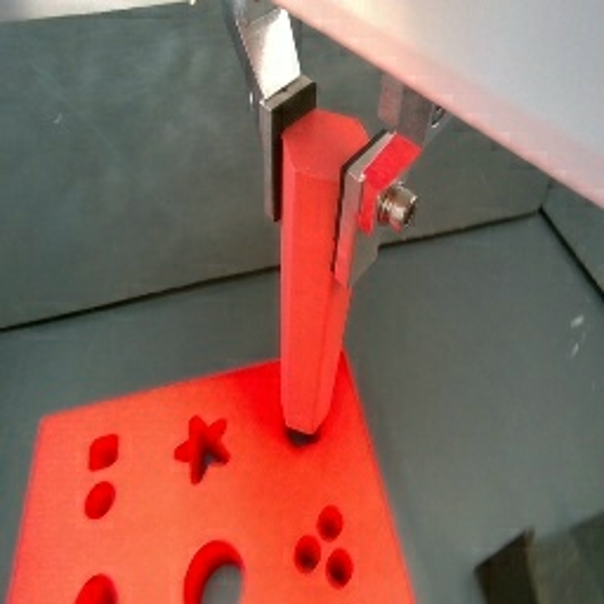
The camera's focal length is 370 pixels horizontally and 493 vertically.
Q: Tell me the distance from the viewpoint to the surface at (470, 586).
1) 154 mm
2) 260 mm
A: 2
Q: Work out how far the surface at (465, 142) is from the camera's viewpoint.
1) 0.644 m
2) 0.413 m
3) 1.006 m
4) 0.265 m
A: 2
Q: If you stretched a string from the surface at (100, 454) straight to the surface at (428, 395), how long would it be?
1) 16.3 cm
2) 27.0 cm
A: 2
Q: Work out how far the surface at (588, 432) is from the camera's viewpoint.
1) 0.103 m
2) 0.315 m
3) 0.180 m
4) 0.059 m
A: 2
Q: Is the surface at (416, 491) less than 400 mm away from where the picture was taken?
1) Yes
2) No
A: 1
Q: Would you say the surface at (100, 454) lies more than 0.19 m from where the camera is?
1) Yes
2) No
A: 1
